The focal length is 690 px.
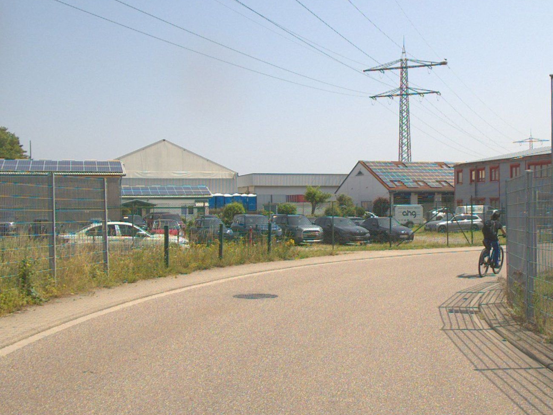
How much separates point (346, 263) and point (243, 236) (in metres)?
3.47

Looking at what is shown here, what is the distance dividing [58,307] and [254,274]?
692 cm

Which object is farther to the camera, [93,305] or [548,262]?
[93,305]

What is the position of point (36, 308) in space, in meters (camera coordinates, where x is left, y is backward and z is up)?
(3.69, -10.89, -1.48)

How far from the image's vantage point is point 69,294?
12569 mm

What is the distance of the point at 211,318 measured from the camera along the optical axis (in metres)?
10.2

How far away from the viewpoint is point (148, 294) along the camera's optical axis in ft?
42.5

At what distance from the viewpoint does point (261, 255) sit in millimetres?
20513

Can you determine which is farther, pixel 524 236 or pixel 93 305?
pixel 93 305

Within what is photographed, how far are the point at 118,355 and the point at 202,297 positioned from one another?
17.0 ft

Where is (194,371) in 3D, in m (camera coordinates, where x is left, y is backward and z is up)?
(0.81, -6.85, -1.54)

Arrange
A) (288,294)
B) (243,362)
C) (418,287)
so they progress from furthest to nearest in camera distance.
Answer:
(418,287) > (288,294) > (243,362)

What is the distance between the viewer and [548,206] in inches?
346

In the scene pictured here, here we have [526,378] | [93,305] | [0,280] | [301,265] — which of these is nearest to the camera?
[526,378]

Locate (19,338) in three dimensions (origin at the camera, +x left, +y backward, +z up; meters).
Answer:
(3.06, -8.49, -1.50)

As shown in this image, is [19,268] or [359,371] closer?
[359,371]

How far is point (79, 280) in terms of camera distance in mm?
13172

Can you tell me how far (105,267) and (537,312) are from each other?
29.1 feet

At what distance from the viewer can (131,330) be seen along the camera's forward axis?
9141 mm

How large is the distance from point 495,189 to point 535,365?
230 ft

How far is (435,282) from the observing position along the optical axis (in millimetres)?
15722

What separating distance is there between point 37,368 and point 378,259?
54.0 feet

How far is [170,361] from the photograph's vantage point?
7.26 meters
